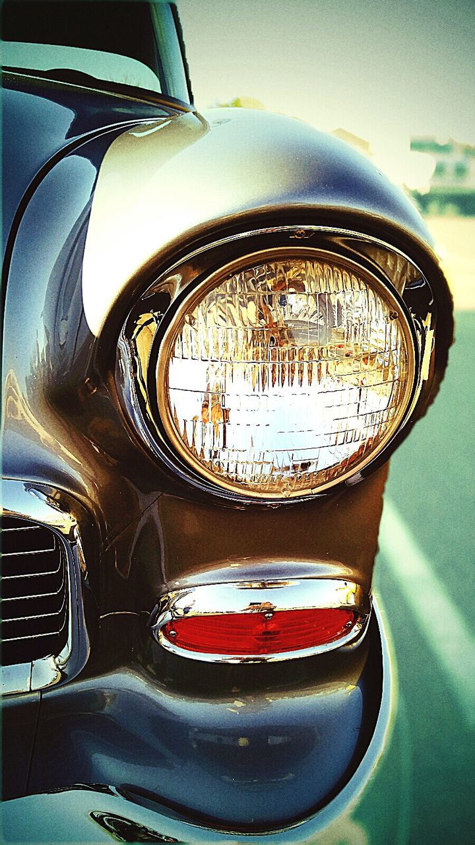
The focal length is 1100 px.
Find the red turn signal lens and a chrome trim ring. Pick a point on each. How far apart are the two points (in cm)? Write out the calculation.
Red turn signal lens: at (260, 631), depth ~ 84.0 cm
Chrome trim ring: at (197, 274), depth ~ 71.8 cm
Offset in the image plane ~ 25.9 cm
Depth offset = 84.0 - 71.8 = 12.2 cm
Total distance = sqrt(offset in the image plane**2 + depth offset**2) = sqrt(25.9**2 + 12.2**2) = 28.6 cm
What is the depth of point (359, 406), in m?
0.77
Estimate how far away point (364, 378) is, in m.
0.77
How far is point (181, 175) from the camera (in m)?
0.72
